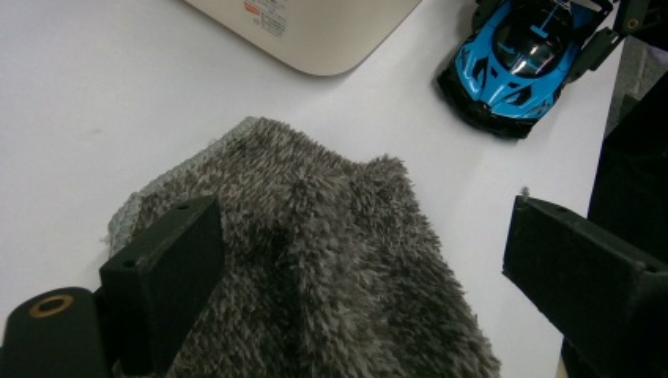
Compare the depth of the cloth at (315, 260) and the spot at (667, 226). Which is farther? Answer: The spot at (667, 226).
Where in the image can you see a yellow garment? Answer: No yellow garment in this image.
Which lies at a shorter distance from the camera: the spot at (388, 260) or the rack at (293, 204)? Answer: Not found.
